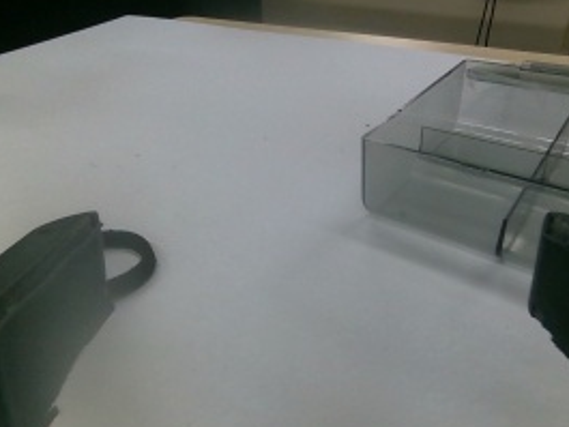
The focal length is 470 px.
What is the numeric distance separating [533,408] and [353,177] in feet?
0.470

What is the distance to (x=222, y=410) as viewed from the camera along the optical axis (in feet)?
0.483

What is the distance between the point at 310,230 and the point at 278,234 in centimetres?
1.5

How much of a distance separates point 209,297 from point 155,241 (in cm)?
5.0

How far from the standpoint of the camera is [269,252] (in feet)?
0.684

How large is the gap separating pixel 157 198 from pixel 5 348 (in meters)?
0.195

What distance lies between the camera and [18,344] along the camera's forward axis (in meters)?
0.064

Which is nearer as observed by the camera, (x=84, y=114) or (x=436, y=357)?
(x=436, y=357)

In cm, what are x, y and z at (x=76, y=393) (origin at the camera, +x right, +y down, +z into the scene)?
(-6.9, 6.0, 15.5)

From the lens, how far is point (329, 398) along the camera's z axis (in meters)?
0.148

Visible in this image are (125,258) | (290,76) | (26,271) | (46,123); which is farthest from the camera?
(290,76)

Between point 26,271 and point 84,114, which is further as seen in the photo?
point 84,114

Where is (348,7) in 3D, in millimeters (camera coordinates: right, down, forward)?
(207, -665, 1486)

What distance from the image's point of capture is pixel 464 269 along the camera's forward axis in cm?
19.1

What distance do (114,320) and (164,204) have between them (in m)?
0.079

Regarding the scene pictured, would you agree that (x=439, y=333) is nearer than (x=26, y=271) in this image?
No

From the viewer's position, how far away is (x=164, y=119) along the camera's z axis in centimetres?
33.8

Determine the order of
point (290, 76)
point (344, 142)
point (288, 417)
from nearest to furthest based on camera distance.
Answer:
point (288, 417) → point (344, 142) → point (290, 76)

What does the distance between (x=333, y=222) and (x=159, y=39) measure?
0.405 meters

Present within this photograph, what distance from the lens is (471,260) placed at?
195 millimetres

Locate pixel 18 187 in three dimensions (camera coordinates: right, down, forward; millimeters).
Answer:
(-157, -15, 271)

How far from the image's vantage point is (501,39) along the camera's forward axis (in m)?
1.267

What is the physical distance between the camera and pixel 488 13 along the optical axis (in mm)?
1255
